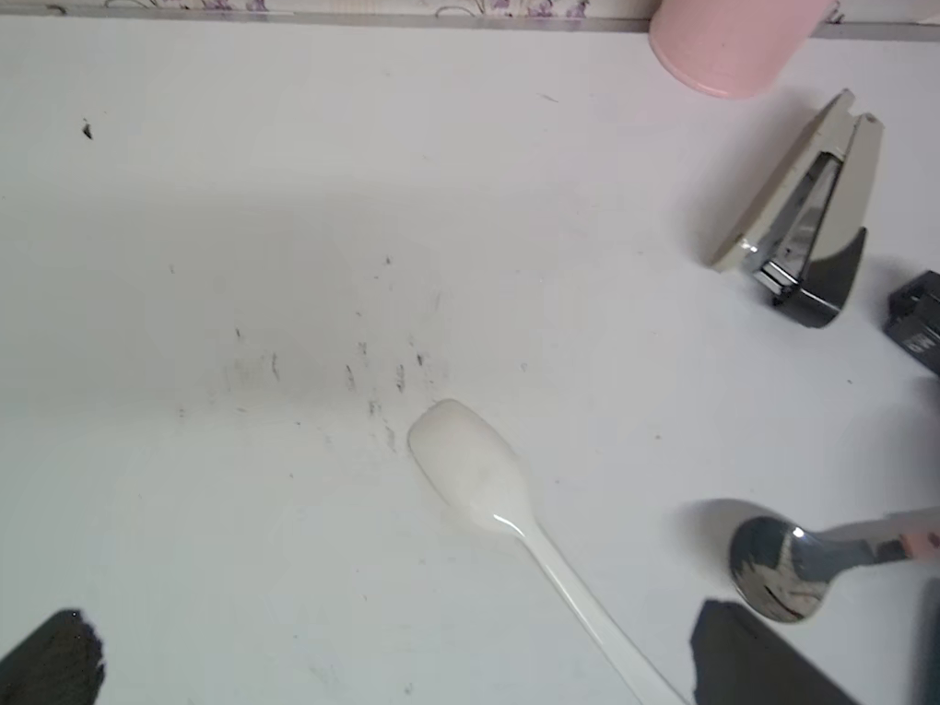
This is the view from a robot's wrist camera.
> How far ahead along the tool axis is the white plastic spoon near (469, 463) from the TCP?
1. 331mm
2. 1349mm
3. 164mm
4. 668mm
3. 164mm
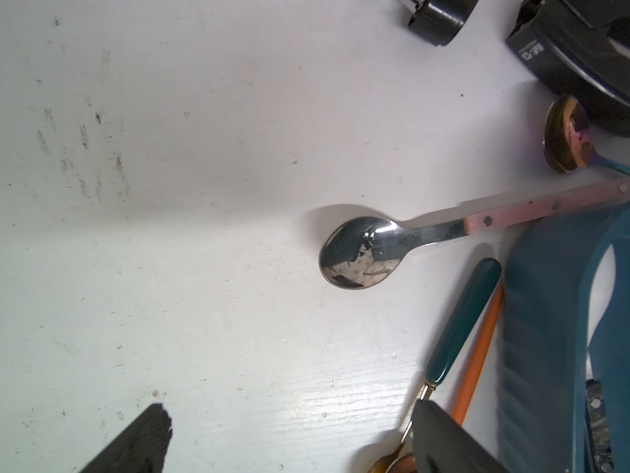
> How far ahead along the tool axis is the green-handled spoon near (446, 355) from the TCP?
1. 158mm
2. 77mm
2. 77mm
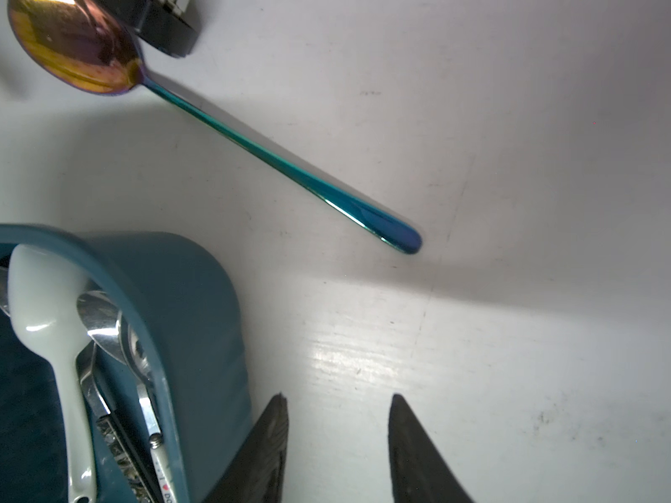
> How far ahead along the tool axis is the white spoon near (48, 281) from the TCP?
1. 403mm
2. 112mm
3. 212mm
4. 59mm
4. 59mm
